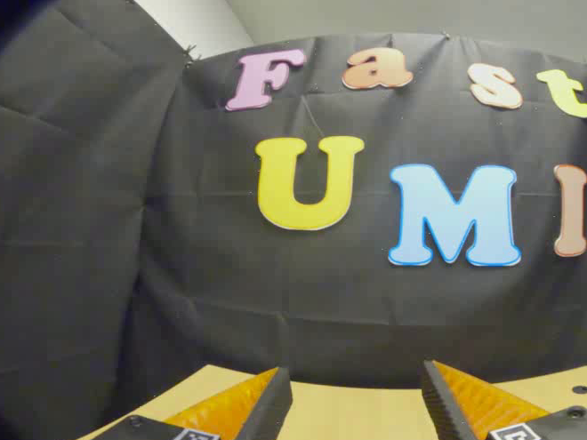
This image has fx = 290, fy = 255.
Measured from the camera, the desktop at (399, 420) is 47 cm away.
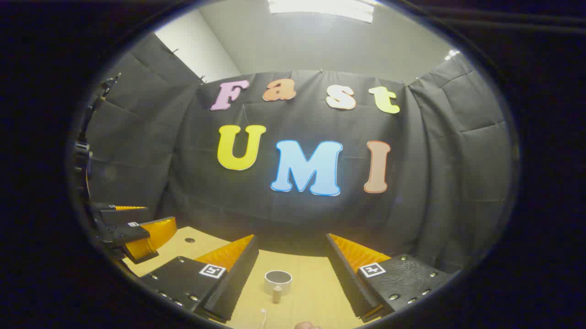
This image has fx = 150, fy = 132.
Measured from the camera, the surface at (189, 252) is 40 cm away.
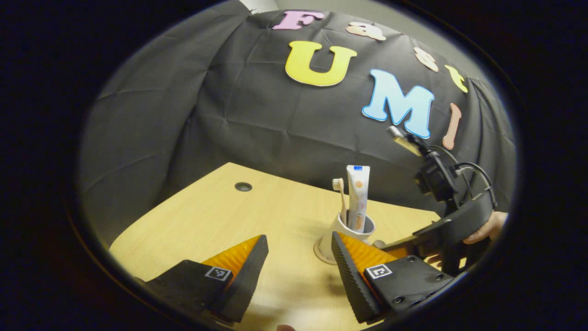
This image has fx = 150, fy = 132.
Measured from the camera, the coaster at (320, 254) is 28 cm away.
